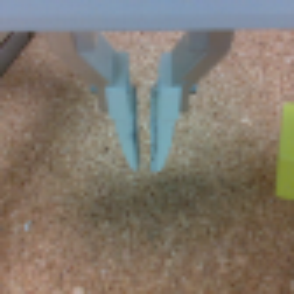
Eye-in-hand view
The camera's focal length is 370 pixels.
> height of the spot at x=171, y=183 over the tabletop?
0.0 centimetres
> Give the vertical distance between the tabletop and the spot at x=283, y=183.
1.5 centimetres
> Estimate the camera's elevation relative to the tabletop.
17.9 centimetres
